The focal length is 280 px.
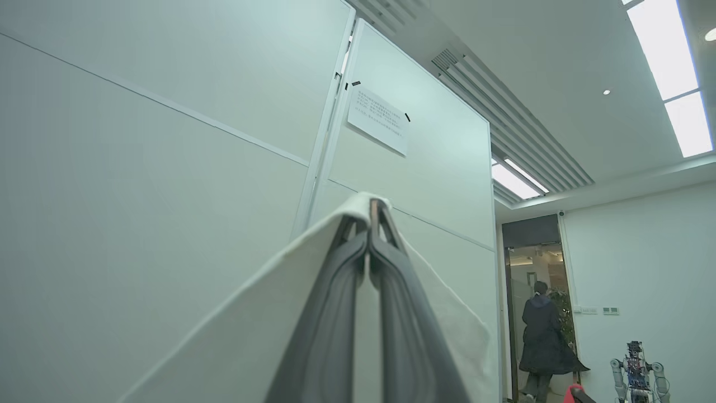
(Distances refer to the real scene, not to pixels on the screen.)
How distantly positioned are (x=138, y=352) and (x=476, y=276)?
3.478ft

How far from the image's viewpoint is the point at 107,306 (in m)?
0.473

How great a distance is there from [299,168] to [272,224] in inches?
6.96

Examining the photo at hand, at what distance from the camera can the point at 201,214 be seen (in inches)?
23.75

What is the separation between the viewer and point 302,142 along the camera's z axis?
774 millimetres

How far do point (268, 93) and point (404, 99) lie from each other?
1.726 ft

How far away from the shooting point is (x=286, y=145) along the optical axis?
0.744 m

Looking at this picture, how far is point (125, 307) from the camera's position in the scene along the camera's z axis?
0.488 metres

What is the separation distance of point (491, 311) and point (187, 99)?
1.254 meters

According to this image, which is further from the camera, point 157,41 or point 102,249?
point 157,41

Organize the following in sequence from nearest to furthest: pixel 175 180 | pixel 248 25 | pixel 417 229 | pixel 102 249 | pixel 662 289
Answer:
1. pixel 102 249
2. pixel 175 180
3. pixel 248 25
4. pixel 417 229
5. pixel 662 289

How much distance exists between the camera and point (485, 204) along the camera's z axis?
1.241 meters

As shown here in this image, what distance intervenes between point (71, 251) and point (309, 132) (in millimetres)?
570

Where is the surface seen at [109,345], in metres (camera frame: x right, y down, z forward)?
(-0.442, 0.274, 0.460)

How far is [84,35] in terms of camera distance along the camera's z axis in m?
0.541

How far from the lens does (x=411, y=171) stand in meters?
0.983

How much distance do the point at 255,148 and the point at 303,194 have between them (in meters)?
0.172

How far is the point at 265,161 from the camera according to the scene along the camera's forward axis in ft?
2.362

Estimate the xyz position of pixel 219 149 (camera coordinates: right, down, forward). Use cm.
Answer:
(-33.5, -10.4, 65.9)

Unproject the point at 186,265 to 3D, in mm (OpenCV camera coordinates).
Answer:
(-358, 153, 563)

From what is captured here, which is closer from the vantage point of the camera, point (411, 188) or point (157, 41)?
point (157, 41)

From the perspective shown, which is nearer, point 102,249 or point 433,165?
point 102,249

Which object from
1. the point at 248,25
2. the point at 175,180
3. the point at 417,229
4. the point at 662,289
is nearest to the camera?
the point at 175,180
